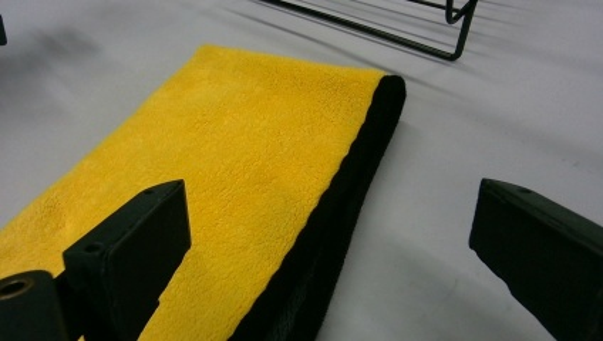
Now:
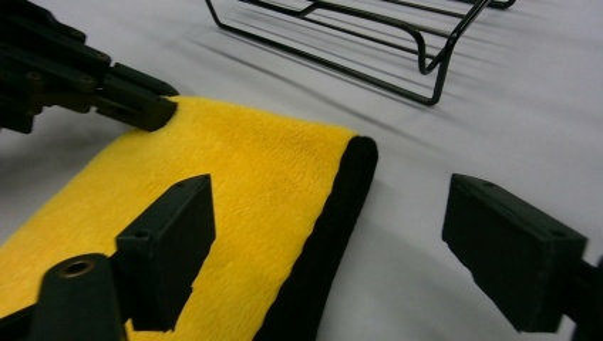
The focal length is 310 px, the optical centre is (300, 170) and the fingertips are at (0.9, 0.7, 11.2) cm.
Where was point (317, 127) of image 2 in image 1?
[351, 69]
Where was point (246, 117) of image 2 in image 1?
[285, 64]
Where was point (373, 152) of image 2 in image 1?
[402, 89]
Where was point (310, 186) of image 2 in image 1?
[345, 120]
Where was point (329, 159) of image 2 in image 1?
[362, 96]
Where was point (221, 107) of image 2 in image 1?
[261, 56]
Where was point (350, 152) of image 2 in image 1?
[382, 88]
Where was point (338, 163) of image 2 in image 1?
[371, 97]
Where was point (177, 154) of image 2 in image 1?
[218, 101]
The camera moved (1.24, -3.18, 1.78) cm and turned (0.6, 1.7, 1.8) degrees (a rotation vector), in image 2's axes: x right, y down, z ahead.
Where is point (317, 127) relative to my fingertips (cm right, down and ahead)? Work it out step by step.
Match in image 1: (351, 69)
Lens distortion: small
With the camera's turn undone = (351, 69) rotated by (-0.6, -1.7, -1.8) degrees = (338, 72)
Parallax in y = 72 - 127 = -55 px
Pixels from centre = 72 - 170 = -98 px
Depth = (focal length * move down - pixels from centre * move ahead) / parallax = (310 * (-3.18) - (-98) * 1.78) / (-55) = (-985.8 - (-174.44)) / (-55) = -811.36 / (-55) = 14.8 cm
Right of the camera = (x - centre x) * depth / focal length = (317 - 300) * 14.8 / 310 = 0.8 cm
Down from the camera = (y - centre y) * depth / focal length = (127 - 170) * 14.8 / 310 = -2.1 cm
Offset = (right, down, depth) - fingertips = (0.8, -2.1, 14.8) - (0.9, 0.7, 11.2) = (-0.1, -2.8, 3.6) cm
Would the fingertips close on that exact spot? no
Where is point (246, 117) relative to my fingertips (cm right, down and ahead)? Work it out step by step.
Match in image 1: (285, 64)
Lens distortion: small
With the camera's turn undone = (285, 64) rotated by (-0.6, -1.7, -1.8) degrees = (273, 68)
Parallax in y = 68 - 117 = -49 px
Pixels from centre = 68 - 170 = -102 px
Depth = (focal length * move down - pixels from centre * move ahead) / parallax = (310 * (-3.18) - (-102) * 1.78) / (-49) = (-985.8 - (-181.56)) / (-49) = -804.24 / (-49) = 16.4 cm
Right of the camera = (x - centre x) * depth / focal length = (246 - 300) * 16.4 / 310 = -2.9 cm
Down from the camera = (y - centre y) * depth / focal length = (117 - 170) * 16.4 / 310 = -2.8 cm
Offset = (right, down, depth) - fingertips = (-2.9, -2.8, 16.4) - (0.9, 0.7, 11.2) = (-3.8, -3.5, 5.2) cm
Would the fingertips close on that exact spot? no
